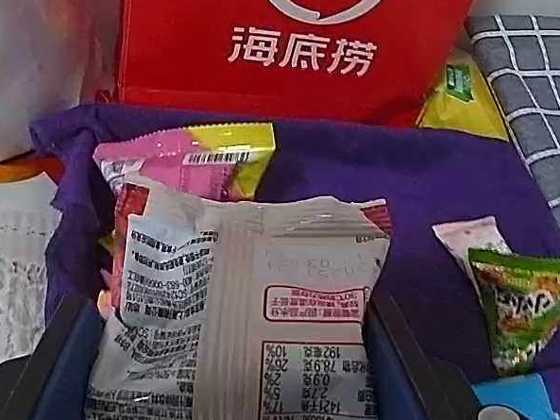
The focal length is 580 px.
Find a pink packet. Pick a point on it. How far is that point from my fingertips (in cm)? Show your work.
Where the fingertips would meet: pixel (224, 310), depth: about 13.1 cm
Pink packet: pixel (181, 161), depth: about 30.2 cm
Ahead = object depth - fingertip depth = 30.2 - 13.1 = 17.1 cm
Right of the fingertips: about -2.3 cm
Down from the fingertips: about -3.4 cm
Straight-line distance = sqrt(ahead^2 + right^2 + down^2) = sqrt(17.1^2 + (-2.3)^2 + (-3.4)^2) = 17.6 cm
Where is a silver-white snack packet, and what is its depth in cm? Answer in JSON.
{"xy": [238, 355], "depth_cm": 9.5}
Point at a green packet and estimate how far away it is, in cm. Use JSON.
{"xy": [521, 322], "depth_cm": 30.4}
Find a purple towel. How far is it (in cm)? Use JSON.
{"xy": [370, 185], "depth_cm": 40.8}
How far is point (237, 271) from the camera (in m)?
0.106
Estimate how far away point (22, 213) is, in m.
0.339
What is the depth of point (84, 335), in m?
0.099
